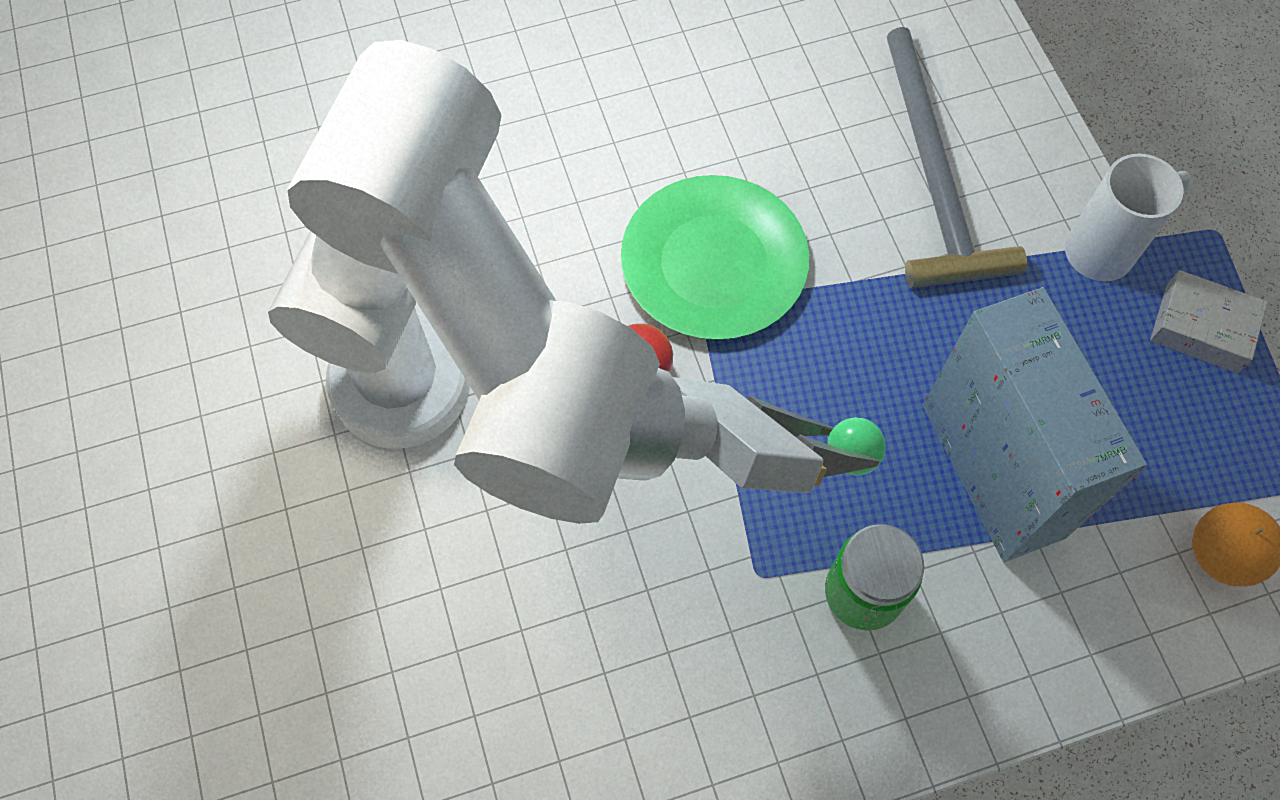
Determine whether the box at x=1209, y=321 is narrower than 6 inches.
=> yep
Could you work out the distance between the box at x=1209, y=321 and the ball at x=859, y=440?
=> 17.5 inches
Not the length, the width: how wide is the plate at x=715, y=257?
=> 7.0 inches
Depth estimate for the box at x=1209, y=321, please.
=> 43.2 inches
